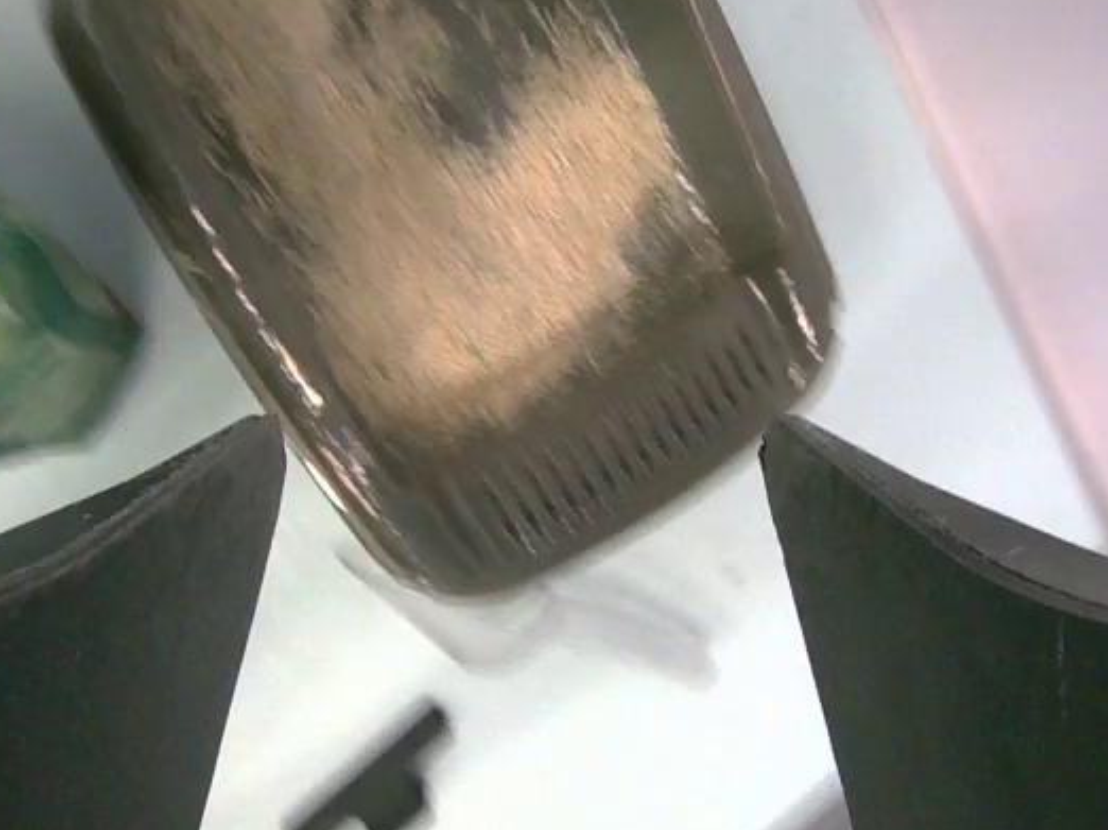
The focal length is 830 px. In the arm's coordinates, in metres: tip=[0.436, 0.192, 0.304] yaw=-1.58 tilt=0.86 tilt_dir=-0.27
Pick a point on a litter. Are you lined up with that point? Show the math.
Litter: pixel (455, 243)
Where the gripper would land if lowered vertically: (374, 332)
Gap right in the image ≈ 0.041 m
Gap up in the image ≈ 0.043 m
Image right, in the arm's axes = (cos(yaw), sin(yaw)) = (cos(-1.58), sin(-1.58)) = (-0.009, -1.000)
Image up, in the arm's axes = (-sin(yaw), cos(yaw)) = (1.000, -0.009)
Move = gap right × image right + gap up × image up = 0.041 × (-0.009, -1.000) + 0.043 × (1.000, -0.009) = (0.043, -0.041) m
New position = tip + move = (0.436, 0.192) + (0.043, -0.041) = (0.479, 0.151) m
Length of the move = √(0.043² + (-0.041)²) = 0.059 m
Lined up (within 0.02 m)? 0.059 ≥ 0.02, so no
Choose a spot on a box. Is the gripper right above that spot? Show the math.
Box: pixel (629, 474)
Where the gripper would land if lowered vertically: (374, 332)
Gap right in the image ≈ 0.109 m
Gap up in the image ≈ -0.065 m
Image right, in the arm's axes = (cos(yaw), sin(yaw)) = (cos(-1.58), sin(-1.58)) = (-0.009, -1.000)
Image up, in the arm's axes = (-sin(yaw), cos(yaw)) = (1.000, -0.009)
Move = gap right × image right + gap up × image up = 0.109 × (-0.009, -1.000) + (-0.065) × (1.000, -0.009) = (-0.066, -0.108) m
New position = tip + move = (0.436, 0.192) + (-0.066, -0.108) = (0.370, 0.084) m
Length of the move = √((-0.066)² + (-0.108)²) = 0.127 m
Lined up (within 0.02 m)? 0.127 ≥ 0.02, so no
